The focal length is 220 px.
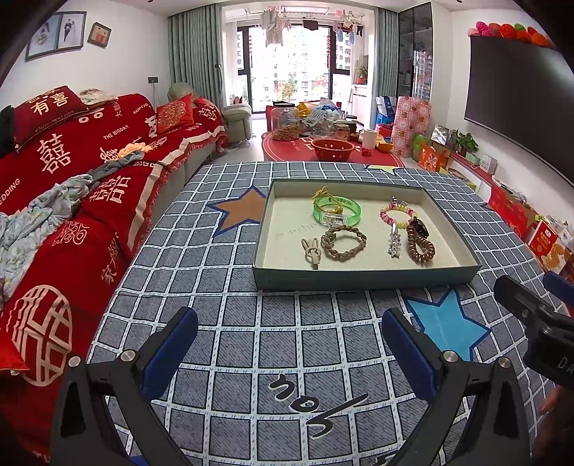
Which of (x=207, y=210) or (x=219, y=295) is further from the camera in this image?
(x=207, y=210)

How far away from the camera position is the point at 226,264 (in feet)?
0.878

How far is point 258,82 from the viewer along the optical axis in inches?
141.98

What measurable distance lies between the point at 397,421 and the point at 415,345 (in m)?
0.126

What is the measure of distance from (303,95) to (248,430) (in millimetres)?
4964

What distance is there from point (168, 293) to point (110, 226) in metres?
0.680

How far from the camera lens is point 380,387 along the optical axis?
151mm

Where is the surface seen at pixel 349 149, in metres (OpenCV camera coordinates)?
(0.252, -0.407, 0.853)

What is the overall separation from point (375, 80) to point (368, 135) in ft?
8.383

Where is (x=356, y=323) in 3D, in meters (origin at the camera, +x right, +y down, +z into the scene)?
(0.066, 0.077, 0.204)

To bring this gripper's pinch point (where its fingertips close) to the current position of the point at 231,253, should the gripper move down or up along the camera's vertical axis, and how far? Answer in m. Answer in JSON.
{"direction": "up", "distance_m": 0.024}

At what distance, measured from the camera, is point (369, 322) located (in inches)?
7.99

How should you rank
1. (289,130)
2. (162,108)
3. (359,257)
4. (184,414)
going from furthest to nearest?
(162,108)
(289,130)
(359,257)
(184,414)

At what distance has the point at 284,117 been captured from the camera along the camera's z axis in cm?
125.9

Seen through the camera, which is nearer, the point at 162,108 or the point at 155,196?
the point at 155,196

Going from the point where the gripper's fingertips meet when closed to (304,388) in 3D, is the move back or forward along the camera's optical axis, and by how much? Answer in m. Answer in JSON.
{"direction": "forward", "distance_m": 0.026}

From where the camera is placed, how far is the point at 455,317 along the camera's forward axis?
194 millimetres

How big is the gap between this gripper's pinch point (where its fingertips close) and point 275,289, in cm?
10.6

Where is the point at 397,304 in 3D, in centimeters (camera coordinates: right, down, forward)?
(11.9, 6.5, 21.7)

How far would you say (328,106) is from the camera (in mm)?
1252

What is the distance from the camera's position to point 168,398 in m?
0.141

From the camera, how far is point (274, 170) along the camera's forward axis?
0.490 m

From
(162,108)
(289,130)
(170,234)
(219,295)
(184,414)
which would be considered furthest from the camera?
(162,108)

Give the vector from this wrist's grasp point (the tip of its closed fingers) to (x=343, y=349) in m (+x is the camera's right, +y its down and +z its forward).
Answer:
(0.050, 0.061, 0.052)

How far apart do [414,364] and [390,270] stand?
15.2 centimetres

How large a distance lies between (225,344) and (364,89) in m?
4.354

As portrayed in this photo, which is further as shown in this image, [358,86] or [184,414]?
[358,86]
